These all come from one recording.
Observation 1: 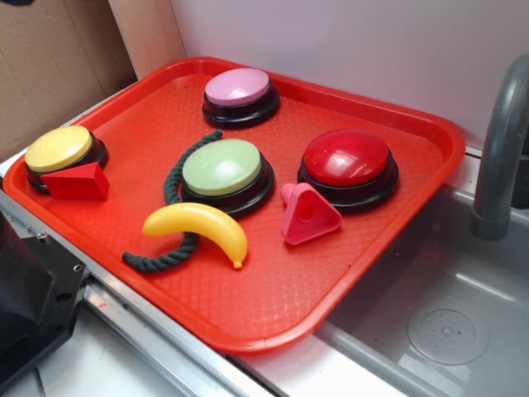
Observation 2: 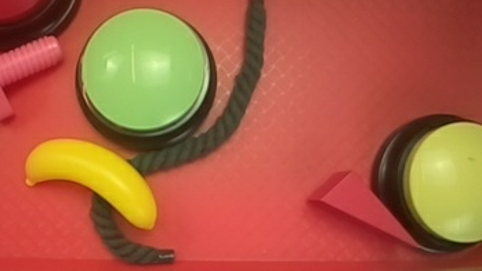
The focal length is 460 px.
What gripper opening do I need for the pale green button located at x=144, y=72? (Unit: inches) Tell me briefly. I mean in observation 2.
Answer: Best guess: 2.8 inches.
